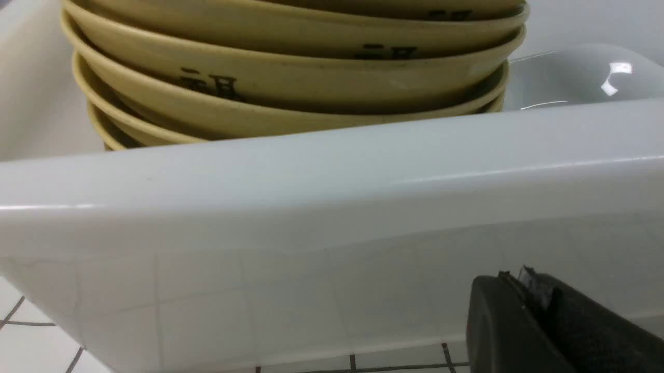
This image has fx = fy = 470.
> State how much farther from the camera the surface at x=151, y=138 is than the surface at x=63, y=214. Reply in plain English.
The surface at x=151, y=138 is 6.1 centimeters farther back.
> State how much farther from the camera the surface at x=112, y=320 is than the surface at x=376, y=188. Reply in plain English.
The surface at x=112, y=320 is 7.0 centimeters farther back.
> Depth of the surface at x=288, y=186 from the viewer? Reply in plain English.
The camera is 12.2 centimeters from the surface at x=288, y=186.
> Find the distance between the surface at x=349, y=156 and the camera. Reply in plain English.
Somewhere near 12.8 centimeters.
